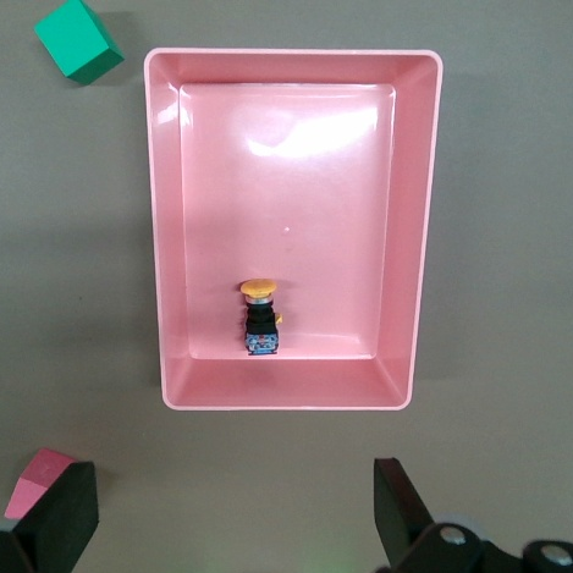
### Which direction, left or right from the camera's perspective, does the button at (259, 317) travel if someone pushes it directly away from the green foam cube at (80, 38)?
right

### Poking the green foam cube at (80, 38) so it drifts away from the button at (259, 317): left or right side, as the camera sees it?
right

